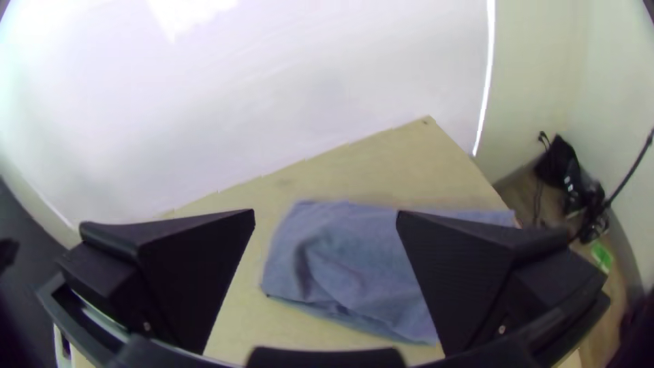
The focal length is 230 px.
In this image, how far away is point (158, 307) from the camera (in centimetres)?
4.0

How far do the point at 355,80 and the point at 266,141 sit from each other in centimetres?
25.1

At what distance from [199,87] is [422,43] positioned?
19.45 inches

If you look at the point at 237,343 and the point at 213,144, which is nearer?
the point at 237,343

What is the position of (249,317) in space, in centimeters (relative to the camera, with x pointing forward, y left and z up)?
(25.8, 10.9, -22.5)

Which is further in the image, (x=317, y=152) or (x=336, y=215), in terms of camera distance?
(x=317, y=152)

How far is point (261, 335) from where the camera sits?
23.6 cm

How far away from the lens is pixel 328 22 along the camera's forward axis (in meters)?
0.396

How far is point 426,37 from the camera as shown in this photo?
0.449 metres

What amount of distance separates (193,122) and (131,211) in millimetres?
484

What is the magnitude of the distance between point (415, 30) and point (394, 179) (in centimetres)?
33.2

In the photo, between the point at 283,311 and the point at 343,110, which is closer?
the point at 283,311

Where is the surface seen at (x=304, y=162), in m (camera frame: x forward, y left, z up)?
(0.444, 0.043, -0.012)

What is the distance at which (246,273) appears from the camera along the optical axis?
1.017ft

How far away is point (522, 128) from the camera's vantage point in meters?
0.762

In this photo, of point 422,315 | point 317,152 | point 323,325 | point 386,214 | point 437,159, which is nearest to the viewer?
point 422,315

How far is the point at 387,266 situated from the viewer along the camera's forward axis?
26.9 cm

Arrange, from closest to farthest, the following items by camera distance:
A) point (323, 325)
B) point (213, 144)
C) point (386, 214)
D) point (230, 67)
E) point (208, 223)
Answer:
point (208, 223), point (323, 325), point (386, 214), point (230, 67), point (213, 144)

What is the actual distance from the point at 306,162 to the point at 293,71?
0.610ft

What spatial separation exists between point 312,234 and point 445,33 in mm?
517

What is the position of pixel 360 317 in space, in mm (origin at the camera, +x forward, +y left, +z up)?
(230, -39, -192)

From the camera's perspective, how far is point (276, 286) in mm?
273

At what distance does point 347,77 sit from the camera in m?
0.485
